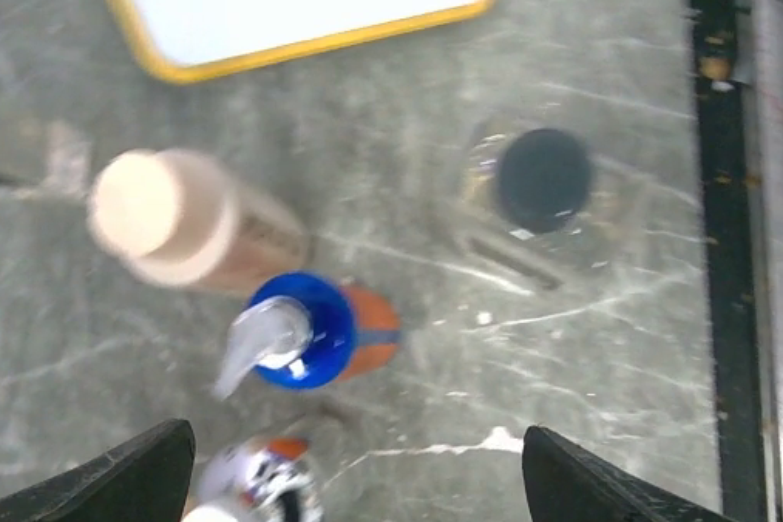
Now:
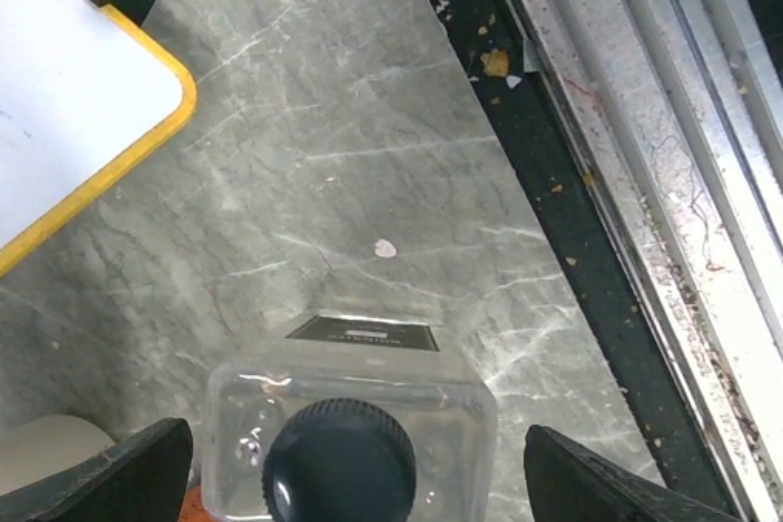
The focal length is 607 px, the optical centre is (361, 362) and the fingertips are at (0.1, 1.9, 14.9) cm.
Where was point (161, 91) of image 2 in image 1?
out of view
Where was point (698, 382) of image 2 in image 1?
[778, 372]
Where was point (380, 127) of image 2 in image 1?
[606, 79]
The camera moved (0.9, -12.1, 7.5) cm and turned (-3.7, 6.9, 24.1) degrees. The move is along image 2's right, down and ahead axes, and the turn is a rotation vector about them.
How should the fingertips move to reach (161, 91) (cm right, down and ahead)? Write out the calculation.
Same point in image 1: out of view, so can't triangulate
Estimated depth ≈ 25.8 cm
Right of the camera = (x − centre x) × depth ÷ focal length = (161 − 361) × 25.8 ÷ 607 = -8.5 cm
Down from the camera = (y − centre y) × depth ÷ focal length = (91 − 362) × 25.8 ÷ 607 = -11.5 cm
From the fingertips = (right, down, depth) − fingertips = (-8.5, -11.5, 25.8) − (0.1, 1.9, 14.9) = (-8.6, -13.4, 10.9) cm
Between the fingers? no
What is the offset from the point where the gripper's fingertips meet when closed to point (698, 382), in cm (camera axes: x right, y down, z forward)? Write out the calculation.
Same point in image 1: (778, 372)
Lens distortion: small
Corrected for the turn = (778, 372) rotated by (3.7, -6.9, -24.1) degrees = (646, 188)
Parallax in y = 188 − 382 = -194 px
Pixels from centre = 188 − 362 = -174 px
Depth = (focal length × move down − pixels from centre × move ahead) ÷ parallax = (607 × (-12.1) − (-174) × 7.5) ÷ (-194) = (-7344.7 − (-1305)) ÷ (-194) = -6039.7 ÷ (-194) = 31.1 cm
Right of the camera ≈ 17.5 cm
Down from the camera ≈ 1.0 cm
From the fingertips = (right, down, depth) − fingertips = (17.5, 1.0, 31.1) − (0.1, 1.9, 14.9) = (17.4, -0.9, 16.2) cm
Between the fingers? no
